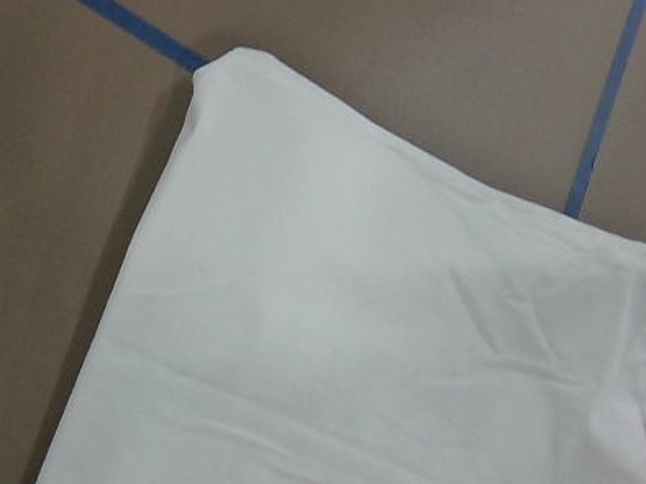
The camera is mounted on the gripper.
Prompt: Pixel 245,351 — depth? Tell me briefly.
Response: Somewhere near 35.6 centimetres.

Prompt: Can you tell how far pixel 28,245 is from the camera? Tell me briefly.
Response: Close to 32.3 centimetres.

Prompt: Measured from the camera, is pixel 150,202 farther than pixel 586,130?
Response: nope

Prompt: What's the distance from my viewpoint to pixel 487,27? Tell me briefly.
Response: It's roughly 44.3 centimetres from the lens.

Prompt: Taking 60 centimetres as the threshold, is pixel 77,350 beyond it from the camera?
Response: nope

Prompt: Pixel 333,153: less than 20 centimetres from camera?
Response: nope

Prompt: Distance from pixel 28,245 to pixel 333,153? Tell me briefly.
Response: It's about 15.6 centimetres.

